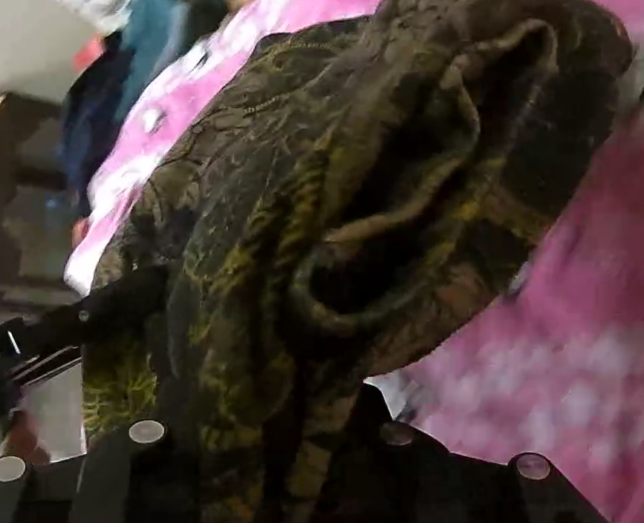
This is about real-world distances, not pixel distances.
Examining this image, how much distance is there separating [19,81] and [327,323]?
201.5cm

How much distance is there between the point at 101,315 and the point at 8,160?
1911mm

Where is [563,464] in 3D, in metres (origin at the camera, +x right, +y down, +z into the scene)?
(0.118, 0.098, 0.181)

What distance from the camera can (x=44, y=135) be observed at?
1.765m

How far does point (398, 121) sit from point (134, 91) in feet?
2.176

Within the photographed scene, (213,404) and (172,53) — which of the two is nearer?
(213,404)

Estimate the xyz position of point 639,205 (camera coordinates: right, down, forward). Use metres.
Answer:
(0.141, -0.021, 0.164)

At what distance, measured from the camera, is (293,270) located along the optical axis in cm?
7.9

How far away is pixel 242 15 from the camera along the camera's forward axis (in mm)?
446

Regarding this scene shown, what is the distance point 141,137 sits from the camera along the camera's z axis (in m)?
0.567

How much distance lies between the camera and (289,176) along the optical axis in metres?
0.086

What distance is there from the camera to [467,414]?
224 millimetres

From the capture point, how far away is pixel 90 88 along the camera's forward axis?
664mm

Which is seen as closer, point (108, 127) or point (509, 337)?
point (509, 337)

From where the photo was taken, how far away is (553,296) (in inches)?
7.76

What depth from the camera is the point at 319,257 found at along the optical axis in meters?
0.080

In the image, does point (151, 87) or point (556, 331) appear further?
point (151, 87)

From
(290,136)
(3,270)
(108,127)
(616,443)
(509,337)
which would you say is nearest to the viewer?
(290,136)

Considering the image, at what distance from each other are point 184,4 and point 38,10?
3.505 ft

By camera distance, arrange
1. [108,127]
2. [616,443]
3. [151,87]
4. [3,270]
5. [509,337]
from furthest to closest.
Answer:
[3,270] → [108,127] → [151,87] → [509,337] → [616,443]

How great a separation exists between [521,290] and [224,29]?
44.3 cm

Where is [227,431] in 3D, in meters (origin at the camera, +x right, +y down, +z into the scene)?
(-0.016, 0.030, 0.074)

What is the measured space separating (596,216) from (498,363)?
8.6 cm
